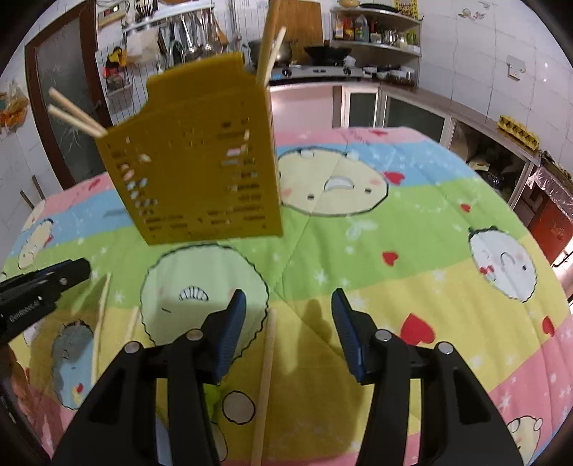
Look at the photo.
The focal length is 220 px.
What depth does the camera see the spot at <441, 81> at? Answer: 107.1 centimetres
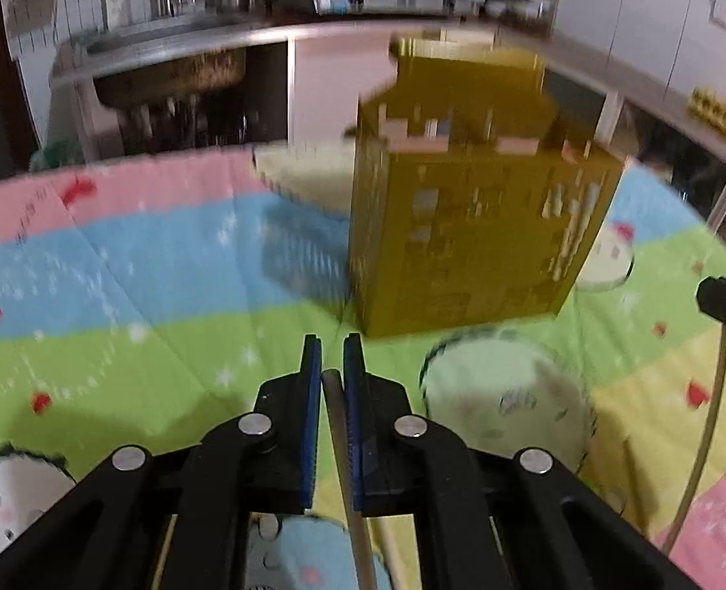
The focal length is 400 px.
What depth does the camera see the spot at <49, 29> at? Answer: 80.4 centimetres
